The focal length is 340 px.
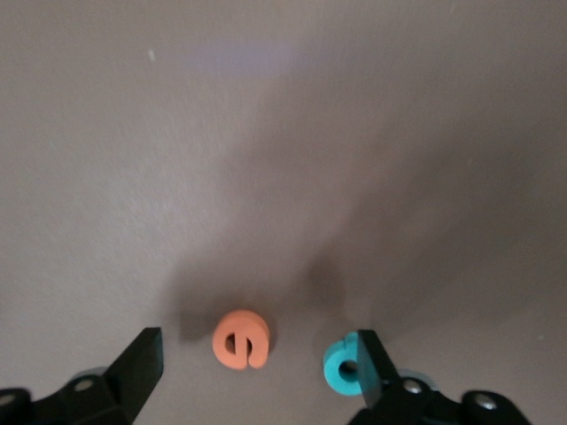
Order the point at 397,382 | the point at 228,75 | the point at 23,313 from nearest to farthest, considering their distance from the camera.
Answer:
the point at 397,382 → the point at 228,75 → the point at 23,313

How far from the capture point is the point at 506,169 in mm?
147

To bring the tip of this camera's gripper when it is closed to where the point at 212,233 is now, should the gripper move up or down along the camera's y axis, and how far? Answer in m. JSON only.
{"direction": "up", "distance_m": 0.051}

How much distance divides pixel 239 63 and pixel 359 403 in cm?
16.7

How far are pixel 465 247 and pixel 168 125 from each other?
0.467ft

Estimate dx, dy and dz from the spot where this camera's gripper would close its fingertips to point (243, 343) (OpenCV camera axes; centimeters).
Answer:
(-0.9, 0.0, -0.6)

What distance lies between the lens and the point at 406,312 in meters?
0.158

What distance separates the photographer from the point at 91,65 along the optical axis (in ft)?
0.484

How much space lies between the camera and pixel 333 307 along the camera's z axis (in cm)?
15.9

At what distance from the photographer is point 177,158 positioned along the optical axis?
0.498 ft

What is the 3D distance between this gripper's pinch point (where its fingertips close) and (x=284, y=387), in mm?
27

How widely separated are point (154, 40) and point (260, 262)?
107mm

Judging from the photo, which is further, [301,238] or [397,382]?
[301,238]

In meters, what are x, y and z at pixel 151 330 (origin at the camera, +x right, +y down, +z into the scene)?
(-0.057, 0.049, 0.143)

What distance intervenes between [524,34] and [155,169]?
165 millimetres

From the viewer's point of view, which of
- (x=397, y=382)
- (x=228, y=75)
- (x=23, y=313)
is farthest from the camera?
(x=23, y=313)

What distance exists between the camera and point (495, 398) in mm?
96

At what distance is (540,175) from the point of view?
0.482 feet

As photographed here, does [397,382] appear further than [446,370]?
No

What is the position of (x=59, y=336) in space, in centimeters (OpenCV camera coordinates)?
(-11.1, 6.0, 16.7)

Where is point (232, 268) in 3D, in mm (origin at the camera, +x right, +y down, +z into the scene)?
(-25, 25, 158)

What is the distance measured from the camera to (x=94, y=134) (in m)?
0.152

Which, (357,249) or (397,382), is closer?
(397,382)

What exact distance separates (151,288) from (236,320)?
43 mm

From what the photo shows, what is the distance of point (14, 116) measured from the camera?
15.2 cm

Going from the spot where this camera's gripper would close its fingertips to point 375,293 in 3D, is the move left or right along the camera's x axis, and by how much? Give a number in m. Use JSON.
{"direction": "right", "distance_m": 0.052}
